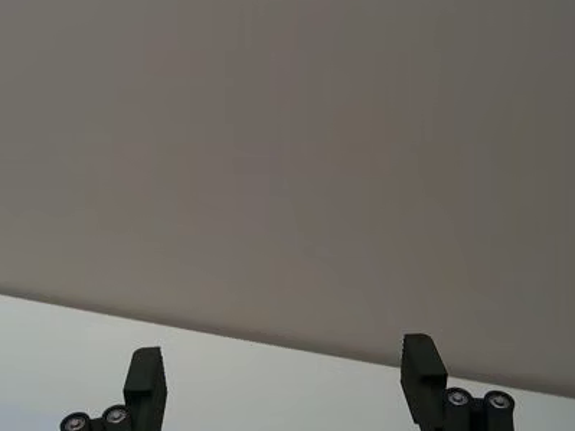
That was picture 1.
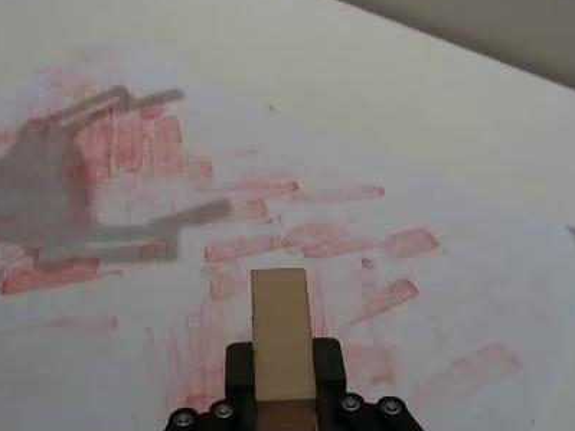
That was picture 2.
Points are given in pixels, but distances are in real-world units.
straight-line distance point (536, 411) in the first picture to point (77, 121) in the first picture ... 382 millimeters
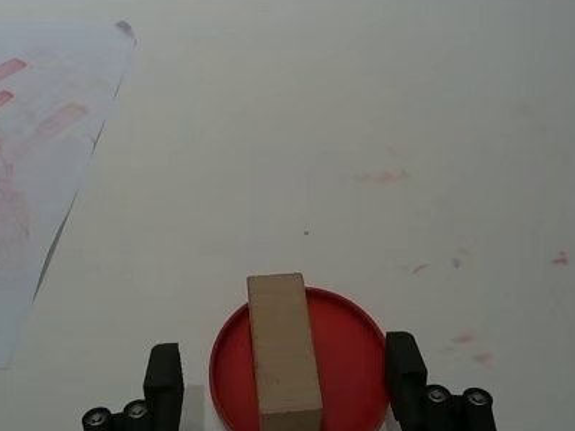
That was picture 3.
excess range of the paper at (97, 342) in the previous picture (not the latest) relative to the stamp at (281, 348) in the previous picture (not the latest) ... 46 millimeters
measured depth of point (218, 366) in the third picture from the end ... 422 millimeters
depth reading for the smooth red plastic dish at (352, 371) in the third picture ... 200 millimeters
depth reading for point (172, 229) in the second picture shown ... 245 millimeters
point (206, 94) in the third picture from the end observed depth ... 375 millimeters
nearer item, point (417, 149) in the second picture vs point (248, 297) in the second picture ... point (248, 297) in the second picture
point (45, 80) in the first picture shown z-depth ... 398 millimeters
